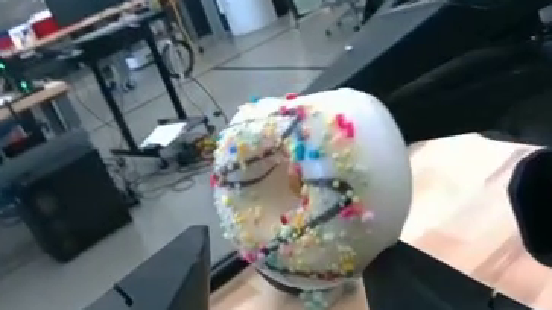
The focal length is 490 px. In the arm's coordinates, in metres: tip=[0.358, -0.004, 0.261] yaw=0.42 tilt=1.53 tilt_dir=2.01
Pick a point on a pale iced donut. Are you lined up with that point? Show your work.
Pale iced donut: at (312, 177)
Where the gripper would land if it went straight down: (293, 252)
Offset right in the picture ≈ 0.007 m
Offset up in the picture ≈ -0.008 m (measured in the arm's xy plane; from this camera angle, the point appears above the landing spot)
Picture right, in the arm's axes = (cos(yaw), sin(yaw)) = (cos(0.42), sin(0.42)) = (0.913, 0.408)
Picture up, in the arm's axes = (-sin(yaw), cos(yaw)) = (-0.408, 0.913)
Move = offset right × picture right + offset up × picture up = 0.007 × (0.913, 0.408) + (-0.008) × (-0.408, 0.913) = (0.010, -0.004) m
Target = tip + move = (0.358, -0.004) + (0.010, -0.004) = (0.368, -0.008) m
Distance to move = √(0.010² + (-0.004)²) = 0.011 m
Lined up (within 0.02 m)? 0.011 < 0.02, so yes
